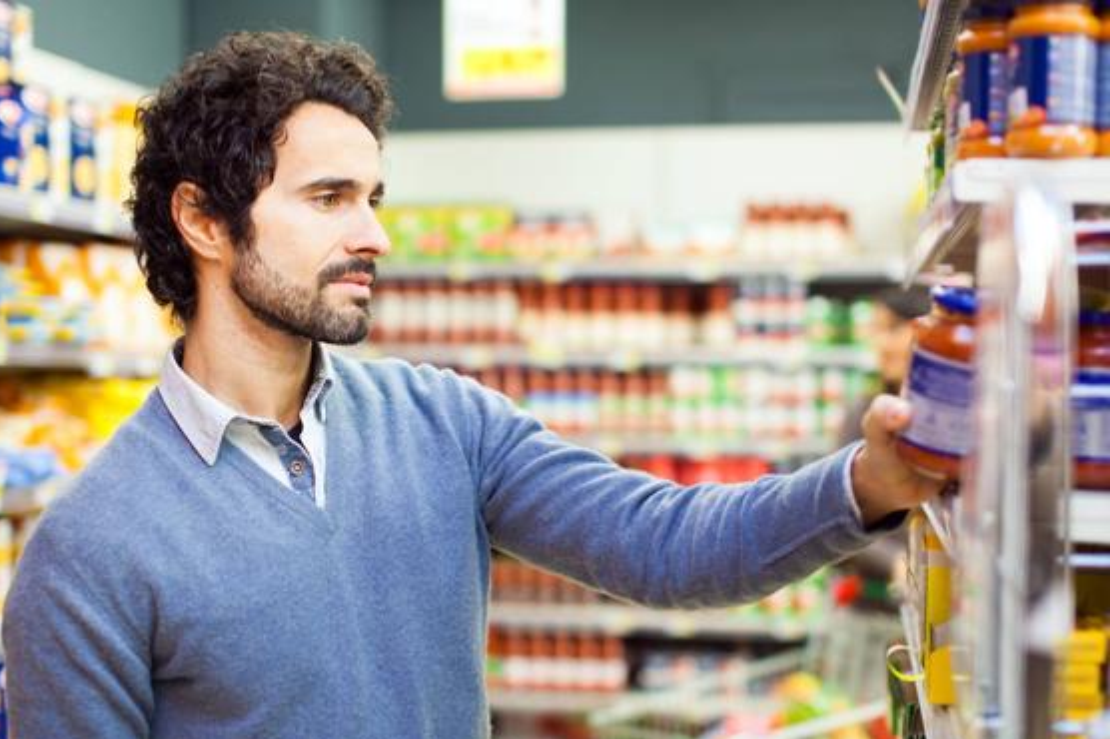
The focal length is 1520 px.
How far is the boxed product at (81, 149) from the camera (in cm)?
405.5
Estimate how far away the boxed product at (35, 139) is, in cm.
379.5
